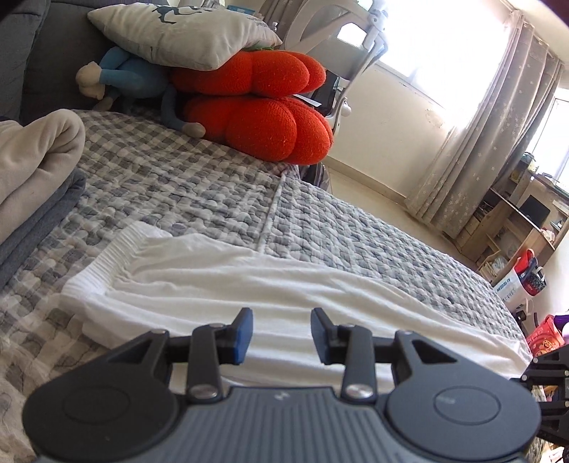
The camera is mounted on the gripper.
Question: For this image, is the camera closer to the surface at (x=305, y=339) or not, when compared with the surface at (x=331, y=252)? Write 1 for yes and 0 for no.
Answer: 1

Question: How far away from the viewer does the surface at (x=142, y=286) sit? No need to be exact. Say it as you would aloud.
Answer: Seven inches.

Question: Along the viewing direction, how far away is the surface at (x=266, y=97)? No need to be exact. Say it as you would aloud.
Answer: Twenty inches.

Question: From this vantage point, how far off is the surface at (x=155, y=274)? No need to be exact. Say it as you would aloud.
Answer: Seven inches.

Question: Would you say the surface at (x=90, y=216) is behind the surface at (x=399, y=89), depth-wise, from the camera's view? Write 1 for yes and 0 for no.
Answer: 0

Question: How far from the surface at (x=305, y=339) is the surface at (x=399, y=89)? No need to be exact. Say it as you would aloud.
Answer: Ninety-five inches.

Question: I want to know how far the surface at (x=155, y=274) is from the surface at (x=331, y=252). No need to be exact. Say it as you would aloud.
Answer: Nine inches.

